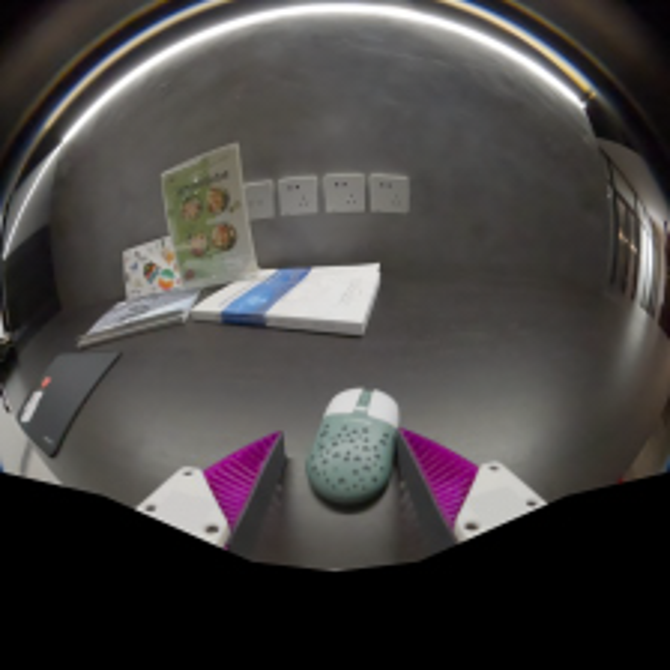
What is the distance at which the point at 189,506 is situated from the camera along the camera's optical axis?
2.67 inches

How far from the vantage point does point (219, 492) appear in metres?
0.086

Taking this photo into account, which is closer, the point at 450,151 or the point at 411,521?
the point at 411,521

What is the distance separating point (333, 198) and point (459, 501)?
58.2 cm

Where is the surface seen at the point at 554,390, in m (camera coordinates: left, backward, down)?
(-0.256, -0.216, 0.066)

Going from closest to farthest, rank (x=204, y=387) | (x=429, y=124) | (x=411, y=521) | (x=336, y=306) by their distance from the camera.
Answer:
(x=411, y=521) < (x=204, y=387) < (x=336, y=306) < (x=429, y=124)

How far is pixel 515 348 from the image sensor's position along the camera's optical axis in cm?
30.1

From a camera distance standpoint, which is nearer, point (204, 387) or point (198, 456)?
point (198, 456)

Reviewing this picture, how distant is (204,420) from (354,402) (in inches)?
5.60

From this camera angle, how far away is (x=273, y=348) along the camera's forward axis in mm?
329

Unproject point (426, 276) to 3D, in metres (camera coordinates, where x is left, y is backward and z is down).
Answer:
(-0.204, -0.556, -0.130)

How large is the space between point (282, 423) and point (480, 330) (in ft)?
0.992

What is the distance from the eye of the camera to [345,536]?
0.125 m

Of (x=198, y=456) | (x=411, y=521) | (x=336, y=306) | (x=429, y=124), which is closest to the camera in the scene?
(x=411, y=521)

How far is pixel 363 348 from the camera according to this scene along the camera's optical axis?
0.320 metres

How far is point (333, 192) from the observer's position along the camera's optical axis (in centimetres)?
52.0

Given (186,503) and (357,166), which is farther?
(357,166)

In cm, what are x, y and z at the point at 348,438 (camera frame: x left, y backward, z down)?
(-0.9, -16.5, 6.9)

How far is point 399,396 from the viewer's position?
24.3cm

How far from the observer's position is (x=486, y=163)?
0.457 meters

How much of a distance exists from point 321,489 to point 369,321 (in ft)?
0.886

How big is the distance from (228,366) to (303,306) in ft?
0.473

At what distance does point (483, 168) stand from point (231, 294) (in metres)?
0.646
